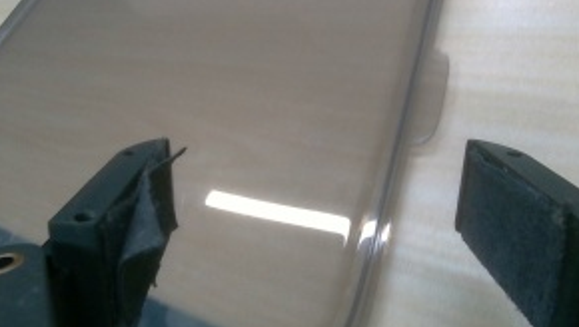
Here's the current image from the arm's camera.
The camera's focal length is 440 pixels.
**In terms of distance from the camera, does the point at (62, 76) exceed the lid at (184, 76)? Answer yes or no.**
yes

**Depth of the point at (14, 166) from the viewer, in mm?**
about 253 mm

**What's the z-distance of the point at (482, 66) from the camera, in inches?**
about 6.9 in

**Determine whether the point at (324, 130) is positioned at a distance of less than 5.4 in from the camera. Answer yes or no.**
no

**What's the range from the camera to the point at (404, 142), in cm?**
about 17.3 cm

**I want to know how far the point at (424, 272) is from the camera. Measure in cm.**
about 15.1 cm

